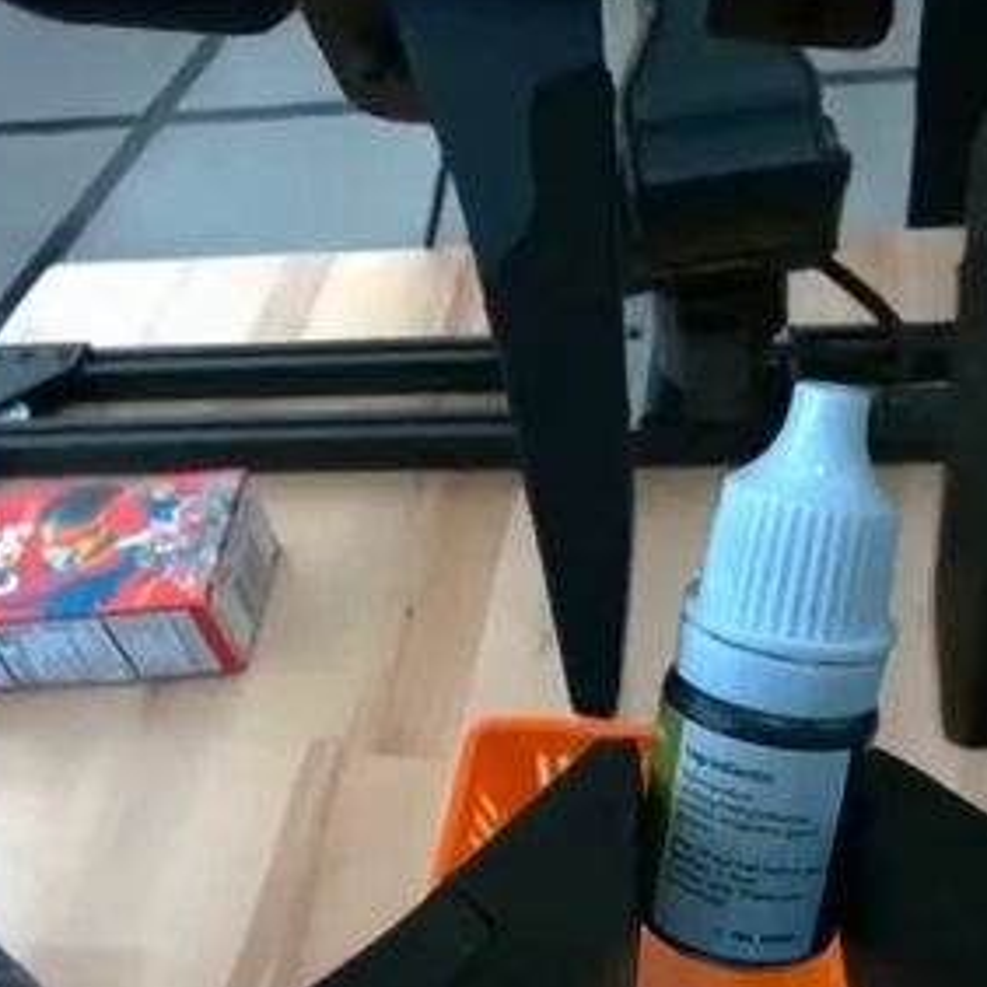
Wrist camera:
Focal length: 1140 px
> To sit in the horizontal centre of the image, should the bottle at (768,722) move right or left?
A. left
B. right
A
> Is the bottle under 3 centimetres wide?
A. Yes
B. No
A
